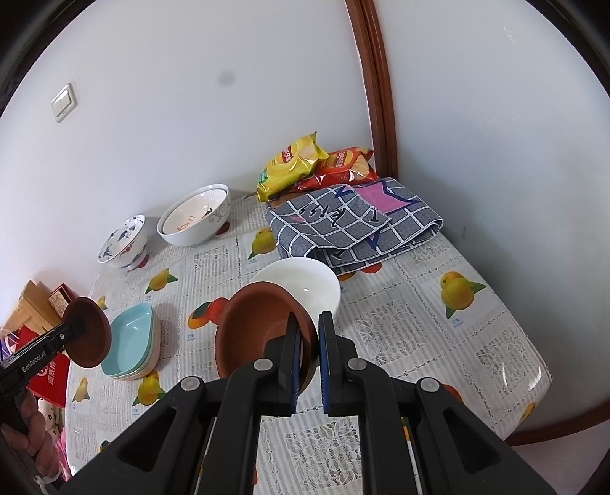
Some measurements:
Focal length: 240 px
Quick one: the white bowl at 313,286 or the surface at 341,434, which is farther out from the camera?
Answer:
The white bowl at 313,286.
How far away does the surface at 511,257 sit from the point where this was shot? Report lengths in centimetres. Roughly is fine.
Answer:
Approx. 33 cm.
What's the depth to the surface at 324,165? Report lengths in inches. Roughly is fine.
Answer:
Approx. 20 in.
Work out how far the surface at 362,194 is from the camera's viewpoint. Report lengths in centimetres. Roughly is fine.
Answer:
Approx. 41 cm.
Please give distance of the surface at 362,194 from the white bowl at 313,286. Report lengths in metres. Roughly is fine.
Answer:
Approx. 0.21 m.
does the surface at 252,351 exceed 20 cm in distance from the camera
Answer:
No.
